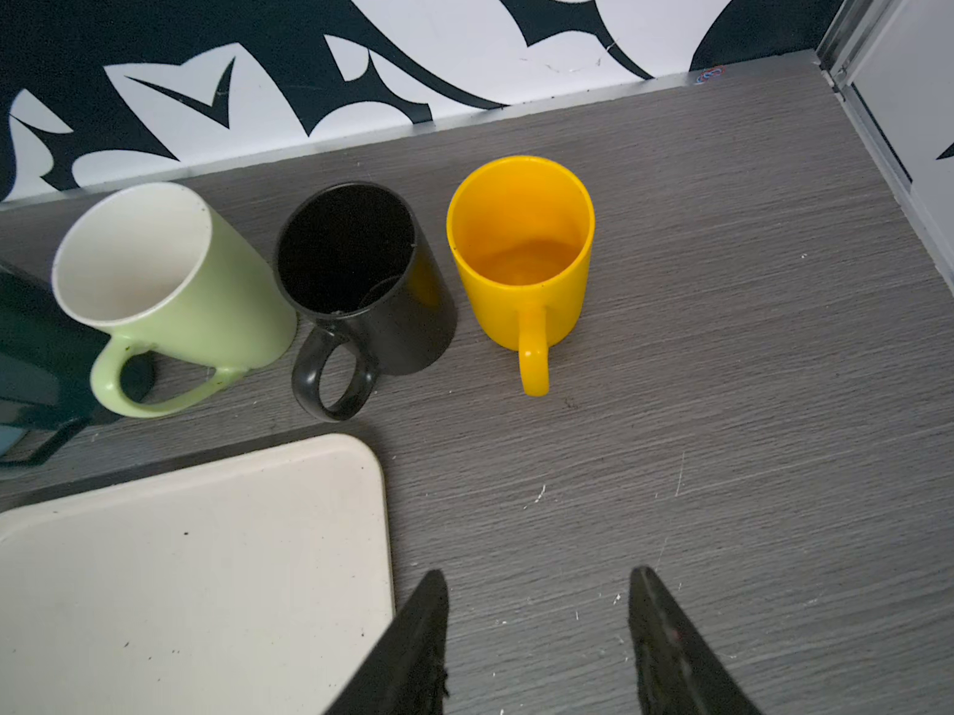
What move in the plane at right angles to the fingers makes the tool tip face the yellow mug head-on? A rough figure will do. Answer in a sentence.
Along its own axes, the gripper should go toward the yellow mug by 1 centimeter to the left and 5 centimeters up.
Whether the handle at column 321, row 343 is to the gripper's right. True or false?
false
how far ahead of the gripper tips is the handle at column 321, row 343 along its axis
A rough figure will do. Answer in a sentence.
Along the gripper's pointing direction, the handle at column 321, row 343 lies ahead of the fingertips by 14 centimeters.
